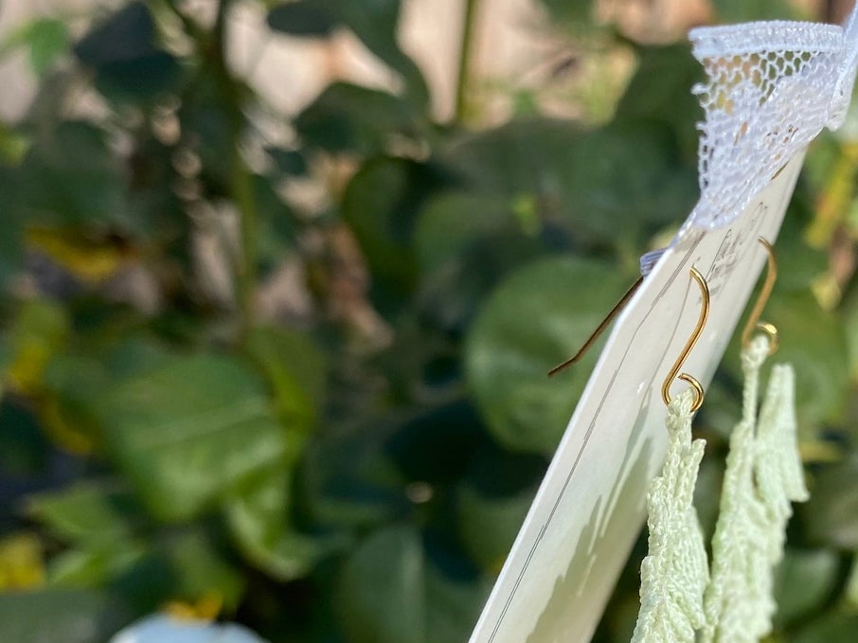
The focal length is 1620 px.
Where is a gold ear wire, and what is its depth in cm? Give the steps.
Position in the image: (687, 351)
Opposite edges: (691, 414), (704, 275)
Apparent size = sqrt((704 - 691)^2 + (414 - 275)^2) = 140 px
Real size ≈ 1.4 cm
Distance = focal length * real size / apparent size = 1620 * 1.4 / 140 = 16.2 cm
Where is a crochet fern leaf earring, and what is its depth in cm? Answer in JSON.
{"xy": [668, 622], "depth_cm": 17.0}
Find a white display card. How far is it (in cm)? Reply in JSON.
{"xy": [576, 526], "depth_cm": 17.4}
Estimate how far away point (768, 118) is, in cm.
15.0
